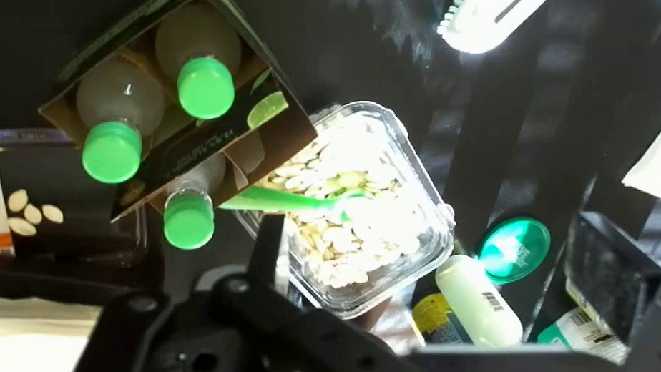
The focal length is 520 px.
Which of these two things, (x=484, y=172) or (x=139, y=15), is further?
(x=484, y=172)

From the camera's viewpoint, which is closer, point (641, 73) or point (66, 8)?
point (66, 8)

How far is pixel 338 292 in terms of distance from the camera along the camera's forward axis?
486 mm

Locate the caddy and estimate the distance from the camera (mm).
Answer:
[207,147], 267 mm

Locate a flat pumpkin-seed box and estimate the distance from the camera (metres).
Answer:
(29, 187), 0.406 metres

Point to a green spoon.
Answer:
[280, 200]

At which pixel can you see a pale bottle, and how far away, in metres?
(478, 305), 0.515 metres

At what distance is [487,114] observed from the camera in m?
0.484

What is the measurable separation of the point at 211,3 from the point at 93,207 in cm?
22.4

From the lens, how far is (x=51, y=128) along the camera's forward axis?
39.3cm

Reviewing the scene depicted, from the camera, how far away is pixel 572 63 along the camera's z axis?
1.573 feet

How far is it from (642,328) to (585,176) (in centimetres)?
51.1

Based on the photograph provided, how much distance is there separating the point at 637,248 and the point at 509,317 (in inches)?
15.55

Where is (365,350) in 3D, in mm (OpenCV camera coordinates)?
(6, 27, 88)

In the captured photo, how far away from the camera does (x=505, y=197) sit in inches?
21.35

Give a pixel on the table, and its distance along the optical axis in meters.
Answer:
[315,36], 0.405 meters

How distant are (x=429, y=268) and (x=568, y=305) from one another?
289mm

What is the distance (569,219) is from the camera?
1.908 ft

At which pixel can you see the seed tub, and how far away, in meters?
(424,178), 0.422 meters

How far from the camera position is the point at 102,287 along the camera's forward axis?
43.1 cm

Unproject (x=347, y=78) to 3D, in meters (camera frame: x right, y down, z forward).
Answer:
(0.014, -0.089, 0.431)

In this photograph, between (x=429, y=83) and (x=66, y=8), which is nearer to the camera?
(x=66, y=8)

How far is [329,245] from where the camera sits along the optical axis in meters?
0.463
